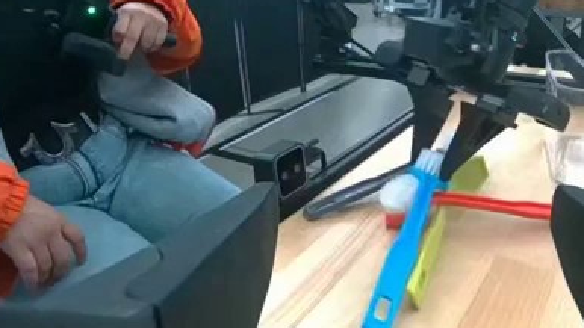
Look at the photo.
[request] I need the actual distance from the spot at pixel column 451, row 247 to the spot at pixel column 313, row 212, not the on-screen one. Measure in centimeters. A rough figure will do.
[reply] 13
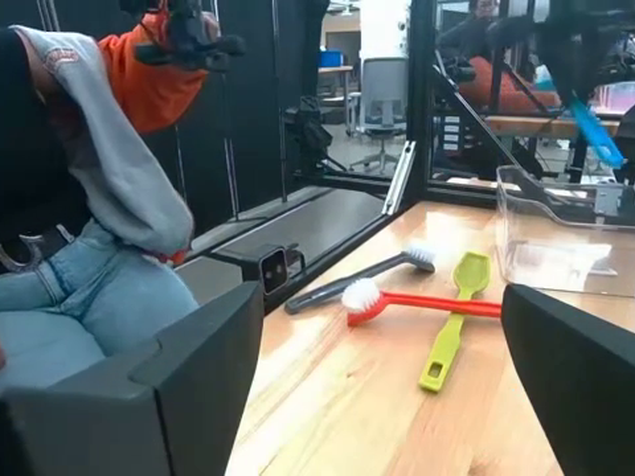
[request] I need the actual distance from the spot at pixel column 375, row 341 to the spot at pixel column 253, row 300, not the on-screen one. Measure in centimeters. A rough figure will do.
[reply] 32
